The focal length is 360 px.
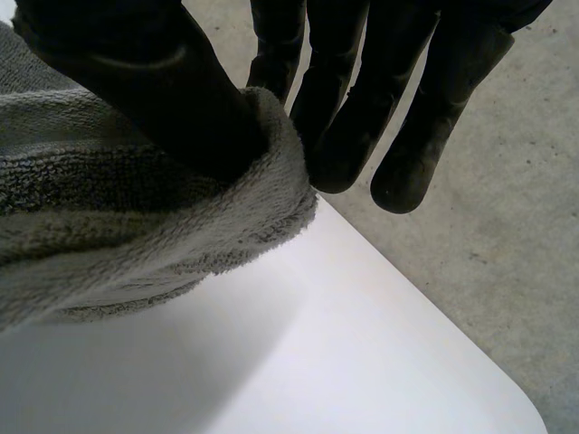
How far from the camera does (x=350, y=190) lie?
638 millimetres

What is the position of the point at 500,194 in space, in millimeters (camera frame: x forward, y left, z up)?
(547, -331, 30)

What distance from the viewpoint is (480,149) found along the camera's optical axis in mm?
547

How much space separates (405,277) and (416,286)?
0.078ft

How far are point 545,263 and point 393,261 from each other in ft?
0.74

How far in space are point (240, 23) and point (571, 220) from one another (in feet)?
2.09

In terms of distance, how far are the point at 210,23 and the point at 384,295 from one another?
592 millimetres

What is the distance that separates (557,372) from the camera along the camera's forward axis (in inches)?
22.07

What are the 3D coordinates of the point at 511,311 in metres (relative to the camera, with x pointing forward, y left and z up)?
(0.570, -0.364, -0.158)

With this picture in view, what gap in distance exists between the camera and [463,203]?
57.0cm

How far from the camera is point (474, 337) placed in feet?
1.97

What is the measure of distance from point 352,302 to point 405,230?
203 millimetres

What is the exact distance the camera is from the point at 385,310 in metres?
0.51

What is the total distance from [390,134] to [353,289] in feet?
0.89

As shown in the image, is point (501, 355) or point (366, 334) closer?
point (366, 334)

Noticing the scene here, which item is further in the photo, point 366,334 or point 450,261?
point 450,261

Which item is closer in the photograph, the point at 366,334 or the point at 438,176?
the point at 366,334

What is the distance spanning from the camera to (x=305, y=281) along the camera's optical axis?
0.45 m

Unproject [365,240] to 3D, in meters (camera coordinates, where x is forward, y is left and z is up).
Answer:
(0.625, -0.138, -0.047)

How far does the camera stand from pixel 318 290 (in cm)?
45.0

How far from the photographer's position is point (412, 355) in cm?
46.8
